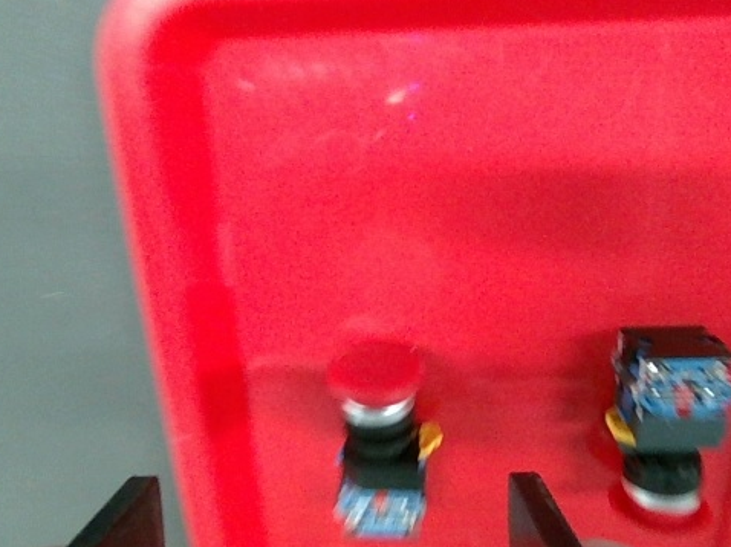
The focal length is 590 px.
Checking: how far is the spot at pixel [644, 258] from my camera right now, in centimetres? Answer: Roughly 22 cm.
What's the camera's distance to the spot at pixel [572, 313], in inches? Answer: Roughly 9 in.
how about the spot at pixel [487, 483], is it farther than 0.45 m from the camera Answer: No.
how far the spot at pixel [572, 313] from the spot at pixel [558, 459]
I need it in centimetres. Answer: Roughly 7 cm.
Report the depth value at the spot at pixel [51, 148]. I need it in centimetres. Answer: Roughly 23 cm.
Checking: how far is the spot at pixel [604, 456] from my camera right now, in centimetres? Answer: Roughly 25 cm.
